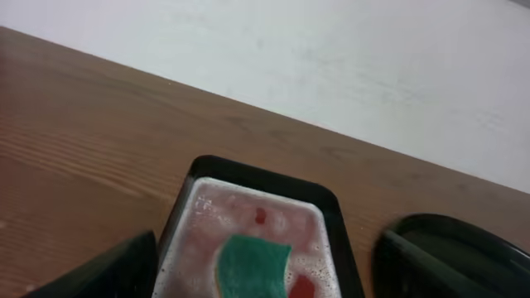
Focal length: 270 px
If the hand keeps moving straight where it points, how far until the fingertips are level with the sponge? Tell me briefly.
Close to 98 mm.
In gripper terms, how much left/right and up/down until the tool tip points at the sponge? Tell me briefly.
12 mm left and 125 mm down, then it's aligned.
